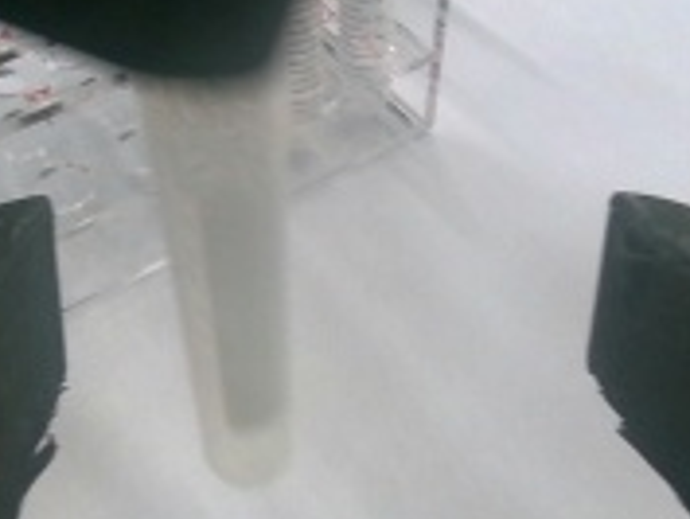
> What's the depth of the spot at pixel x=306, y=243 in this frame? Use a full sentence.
The spot at pixel x=306, y=243 sits 9.5 in from the camera.
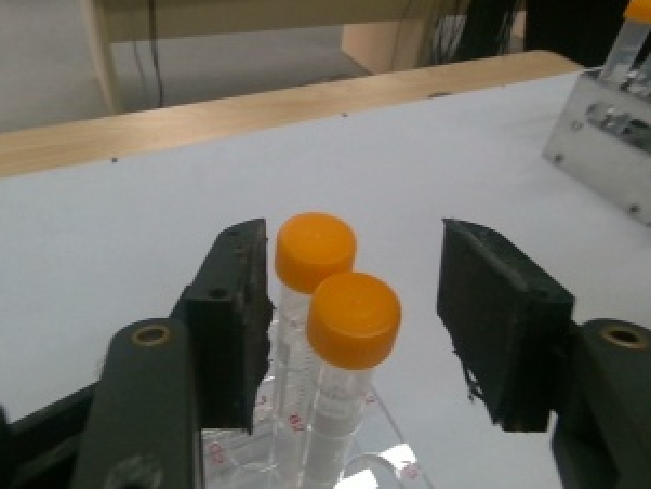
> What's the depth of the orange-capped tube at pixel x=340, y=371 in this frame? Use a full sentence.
The orange-capped tube at pixel x=340, y=371 sits 4.2 in from the camera.
